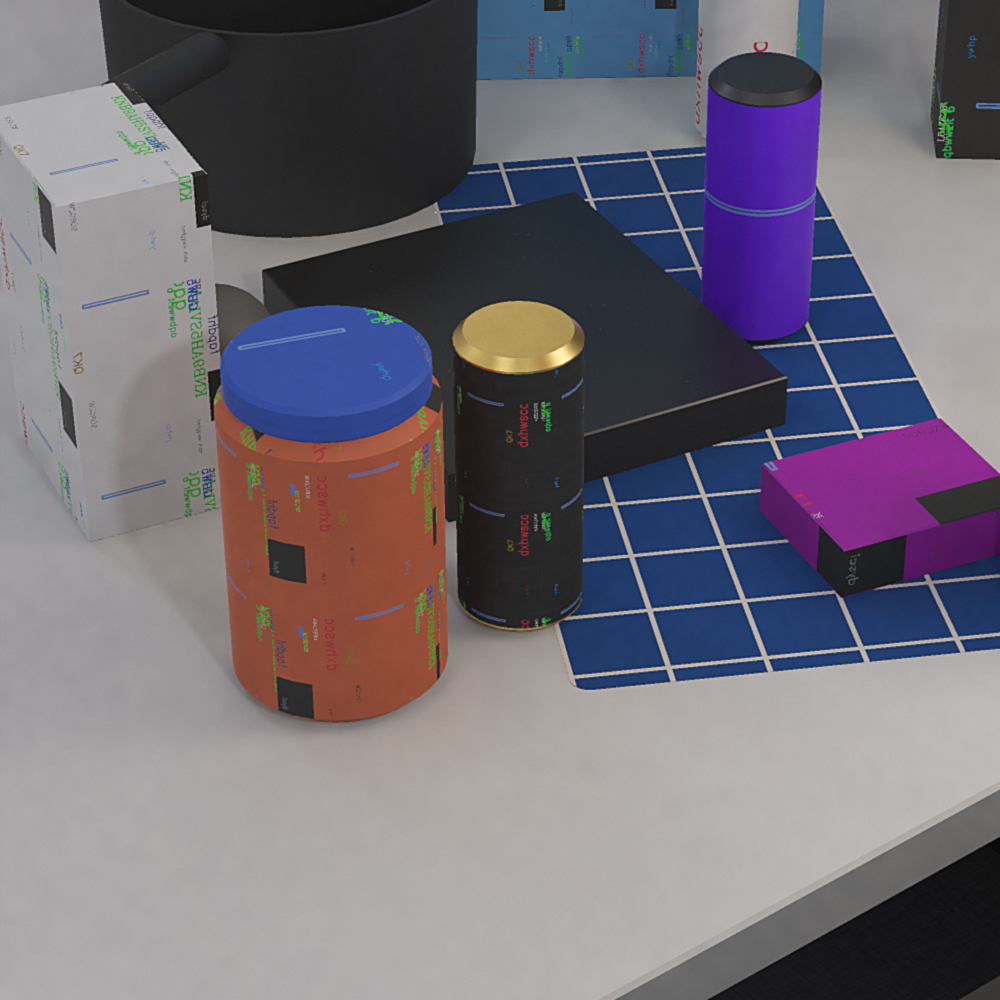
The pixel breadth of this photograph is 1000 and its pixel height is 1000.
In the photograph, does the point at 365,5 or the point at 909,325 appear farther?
the point at 365,5

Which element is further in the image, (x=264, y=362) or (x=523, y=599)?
(x=523, y=599)

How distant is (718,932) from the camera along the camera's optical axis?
1074mm

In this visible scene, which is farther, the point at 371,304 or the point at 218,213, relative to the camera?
the point at 218,213

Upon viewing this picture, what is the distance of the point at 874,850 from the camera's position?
3.649ft

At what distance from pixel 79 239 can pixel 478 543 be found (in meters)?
0.207

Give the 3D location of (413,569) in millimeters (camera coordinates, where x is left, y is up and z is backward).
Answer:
(34, -27, -1147)

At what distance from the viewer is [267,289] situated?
4.708 ft

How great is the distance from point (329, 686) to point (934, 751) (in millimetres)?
241

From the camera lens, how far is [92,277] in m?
1.219

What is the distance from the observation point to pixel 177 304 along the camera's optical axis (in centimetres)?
124.4

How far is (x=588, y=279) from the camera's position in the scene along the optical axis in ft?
4.668

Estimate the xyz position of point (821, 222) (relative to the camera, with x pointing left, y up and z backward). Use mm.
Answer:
(-167, 144, -1524)

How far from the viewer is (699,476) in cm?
132.6

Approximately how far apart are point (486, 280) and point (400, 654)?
311 millimetres

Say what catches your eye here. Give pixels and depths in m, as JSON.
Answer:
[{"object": "box", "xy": [886, 506], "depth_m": 1.258}]

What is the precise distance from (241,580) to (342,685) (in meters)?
0.058

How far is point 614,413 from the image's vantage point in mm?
1321
